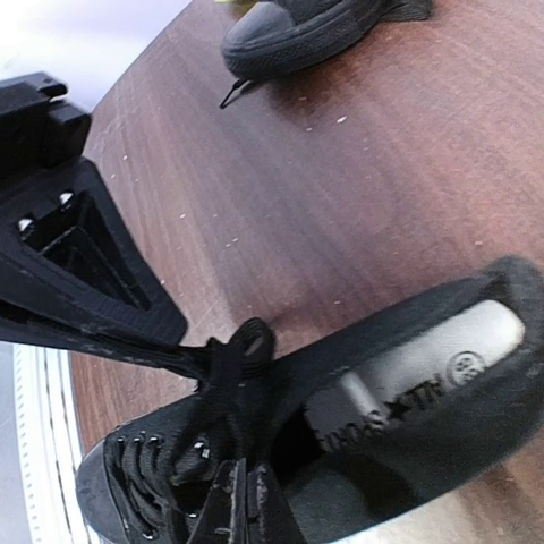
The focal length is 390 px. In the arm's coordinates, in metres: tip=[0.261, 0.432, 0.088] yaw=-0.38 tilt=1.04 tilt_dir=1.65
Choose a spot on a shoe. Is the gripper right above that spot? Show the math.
Shoe: pixel (339, 435)
Where the gripper would land: (301, 468)
Error right in the picture ~ 0.013 m
Error up in the picture ~ 0.011 m
Picture right, in the arm's axes = (cos(yaw), sin(yaw)) = (cos(-0.38), sin(-0.38)) = (0.929, -0.371)
Picture up, in the arm's axes = (-sin(yaw), cos(yaw)) = (0.371, 0.929)
Move = error right * picture right + error up * picture up = 0.013 * (0.929, -0.371) + 0.011 * (0.371, 0.929) = (0.016, 0.005) m
New position = tip + move = (0.261, 0.432) + (0.016, 0.005) = (0.277, 0.437) m
Distance to move = sqrt(0.016**2 + 0.005**2) = 0.017 m
Lined up (within 0.02 m)? 0.017 < 0.02, so yes
